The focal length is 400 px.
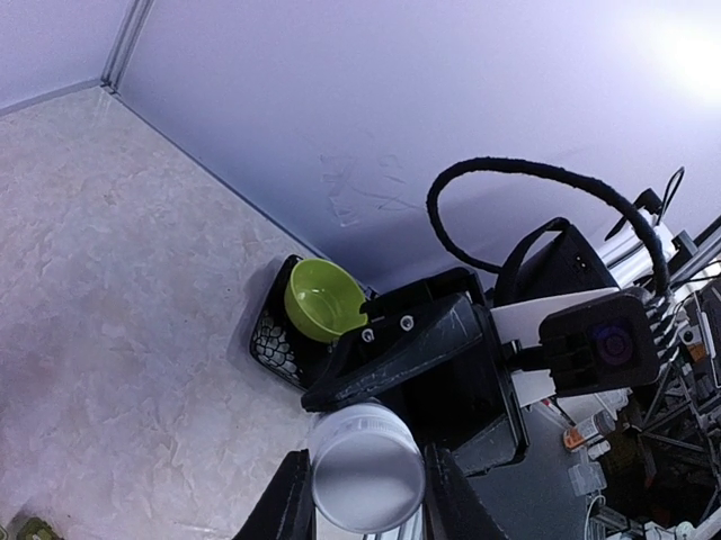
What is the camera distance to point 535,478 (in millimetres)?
578

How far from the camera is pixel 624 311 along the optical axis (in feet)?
0.39

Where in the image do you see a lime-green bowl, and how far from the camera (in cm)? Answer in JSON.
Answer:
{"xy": [322, 299], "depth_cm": 52.3}

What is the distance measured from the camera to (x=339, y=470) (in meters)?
0.09

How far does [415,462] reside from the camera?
0.283ft

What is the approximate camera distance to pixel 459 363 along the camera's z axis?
167mm

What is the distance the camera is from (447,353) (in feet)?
0.47

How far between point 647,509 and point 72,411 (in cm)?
281.6

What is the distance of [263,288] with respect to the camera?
0.51m

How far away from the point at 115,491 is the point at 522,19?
707 mm

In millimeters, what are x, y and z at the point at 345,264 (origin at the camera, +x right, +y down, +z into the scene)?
(-30, -11, 720)

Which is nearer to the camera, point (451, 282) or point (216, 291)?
point (451, 282)

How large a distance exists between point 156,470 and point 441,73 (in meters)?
0.59

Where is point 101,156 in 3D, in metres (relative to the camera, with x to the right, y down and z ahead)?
(-0.364, -0.160, 0.461)

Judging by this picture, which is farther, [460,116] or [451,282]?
[460,116]

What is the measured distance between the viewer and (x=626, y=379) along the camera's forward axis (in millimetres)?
118

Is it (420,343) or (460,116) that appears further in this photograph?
(460,116)

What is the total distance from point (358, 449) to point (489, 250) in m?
0.60

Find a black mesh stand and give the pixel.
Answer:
(268,341)
